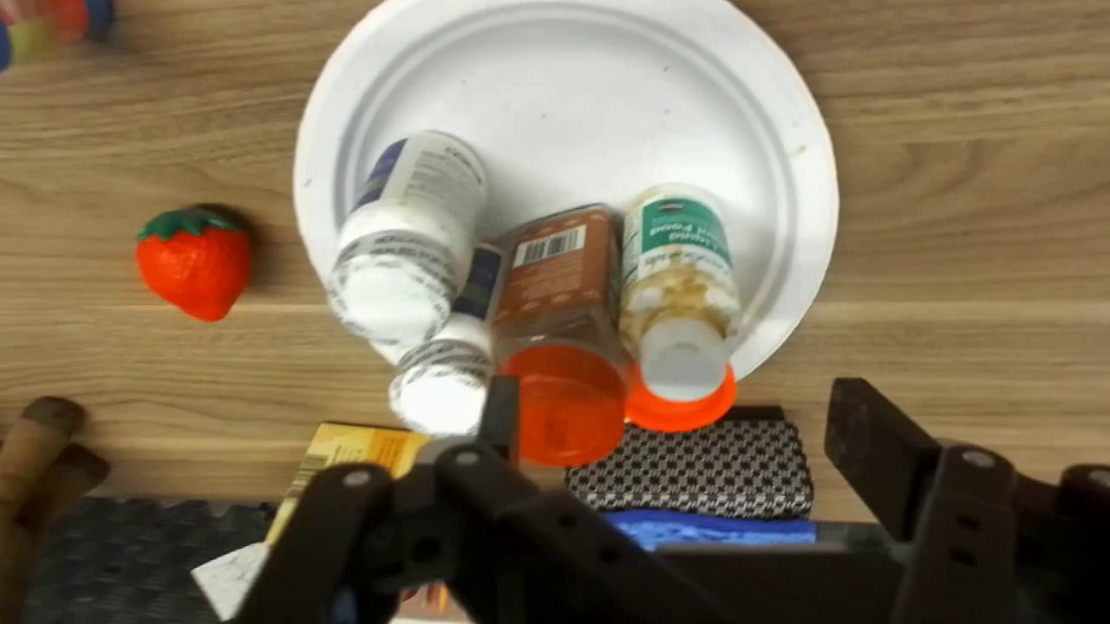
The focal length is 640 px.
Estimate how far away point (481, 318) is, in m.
0.24
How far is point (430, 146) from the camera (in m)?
0.24
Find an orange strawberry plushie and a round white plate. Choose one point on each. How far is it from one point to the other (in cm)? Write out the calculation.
Orange strawberry plushie: pixel (194, 263), depth ~ 26.7 cm
Round white plate: pixel (564, 87), depth ~ 24.1 cm
Difference in the image plane ~ 16.8 cm
Depth difference = 26.7 - 24.1 = 2.6 cm
Straight-line distance = sqrt(difference in the image plane**2 + depth difference**2) = sqrt(16.8**2 + 2.6**2) = 17.0 cm
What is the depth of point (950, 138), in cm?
24.1
